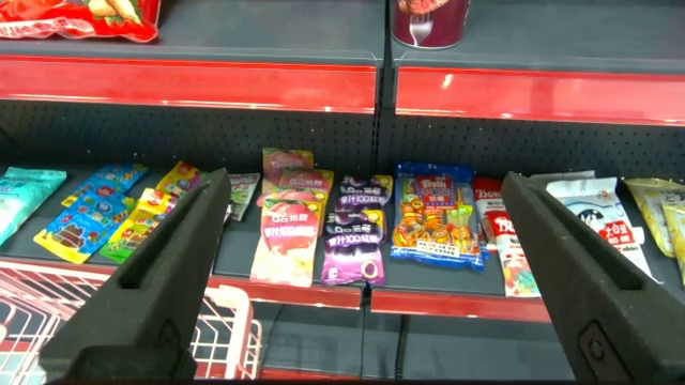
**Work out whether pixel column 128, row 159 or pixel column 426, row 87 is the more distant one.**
pixel column 128, row 159

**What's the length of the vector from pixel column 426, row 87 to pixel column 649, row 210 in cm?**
66.5

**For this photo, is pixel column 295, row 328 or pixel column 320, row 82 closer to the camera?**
pixel column 320, row 82

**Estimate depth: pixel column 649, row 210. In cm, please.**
71.1

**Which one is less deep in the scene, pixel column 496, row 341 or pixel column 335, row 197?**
pixel column 335, row 197

